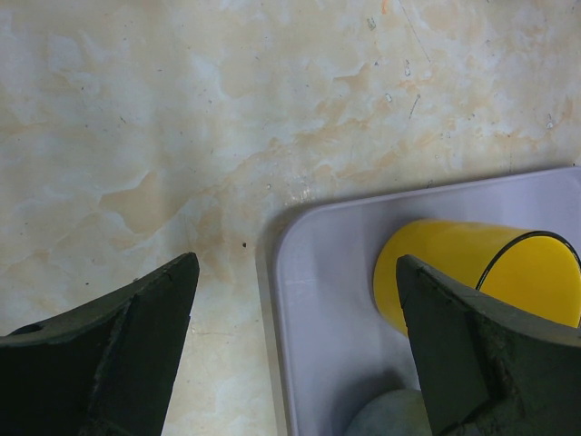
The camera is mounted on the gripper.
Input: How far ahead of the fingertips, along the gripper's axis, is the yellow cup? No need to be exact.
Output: 3 cm
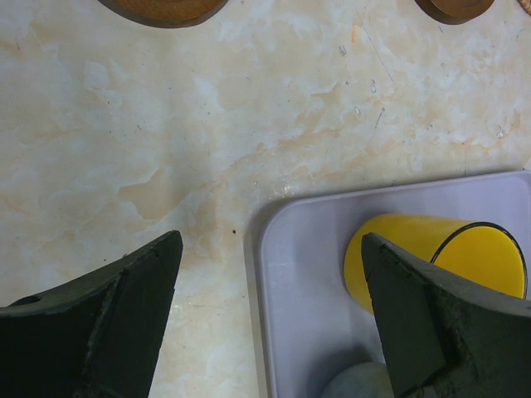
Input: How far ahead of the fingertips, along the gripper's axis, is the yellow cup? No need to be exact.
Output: 3 cm
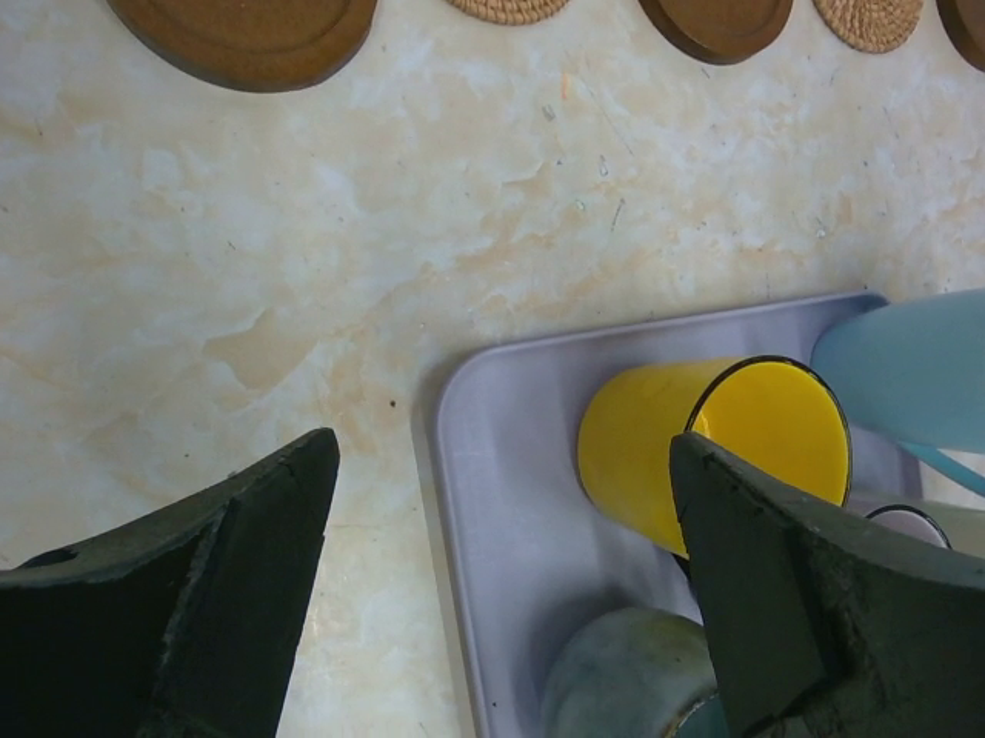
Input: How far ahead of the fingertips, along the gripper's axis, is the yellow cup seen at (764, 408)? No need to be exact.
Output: 8 cm
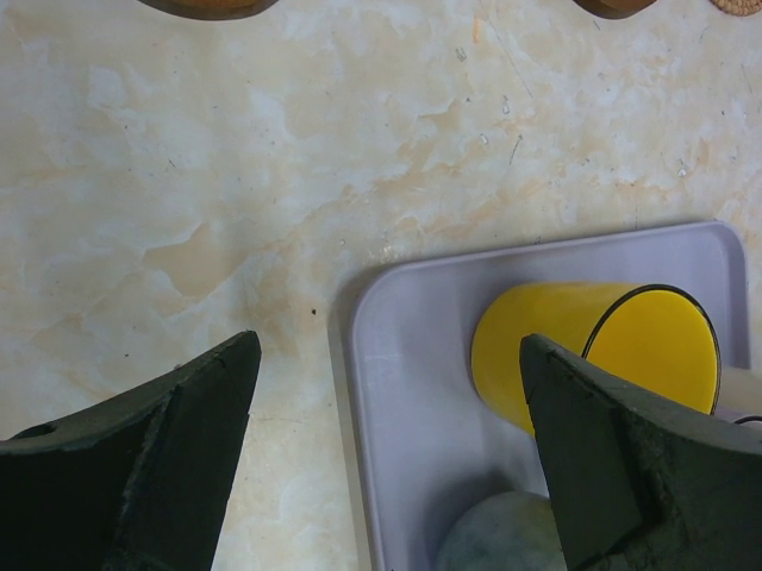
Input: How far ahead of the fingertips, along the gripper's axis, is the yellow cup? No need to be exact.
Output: 5 cm
